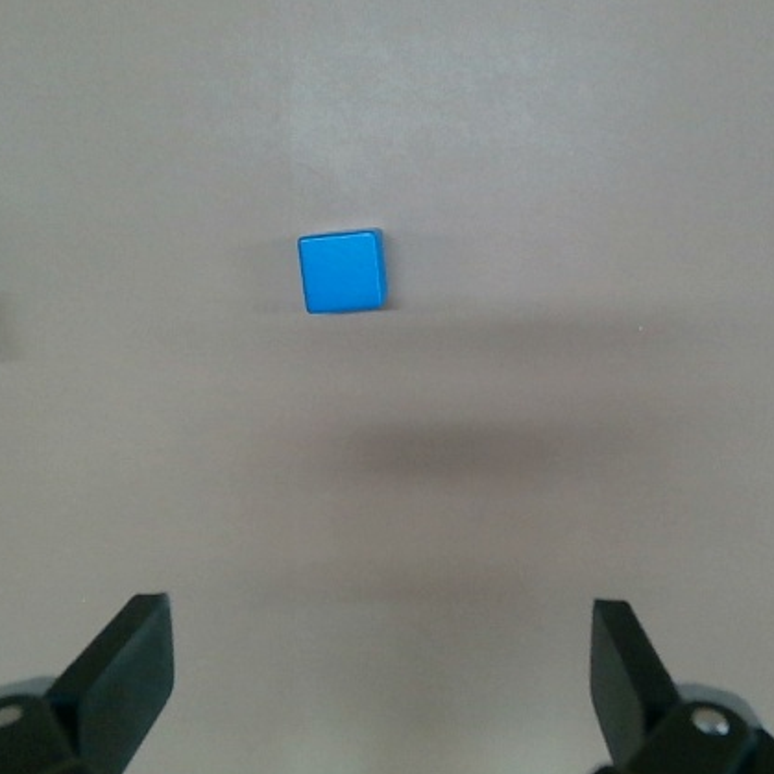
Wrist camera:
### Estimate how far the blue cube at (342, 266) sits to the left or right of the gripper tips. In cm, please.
left by 4.6 cm

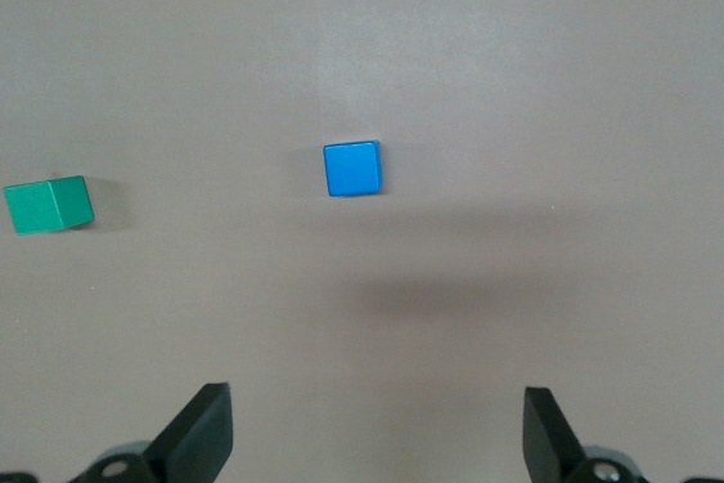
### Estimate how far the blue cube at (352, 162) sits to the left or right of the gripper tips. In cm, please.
left by 4.6 cm

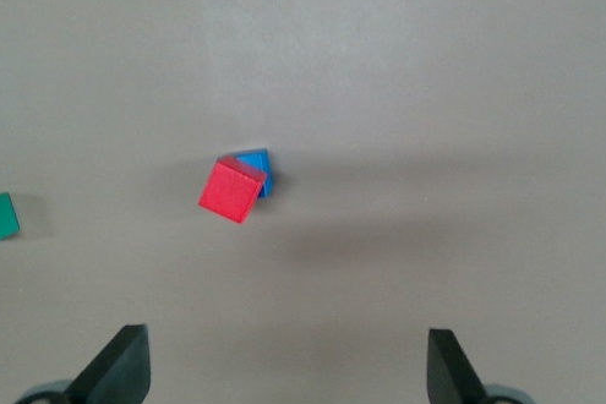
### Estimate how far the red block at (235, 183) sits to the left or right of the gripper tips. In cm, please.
left by 7.3 cm

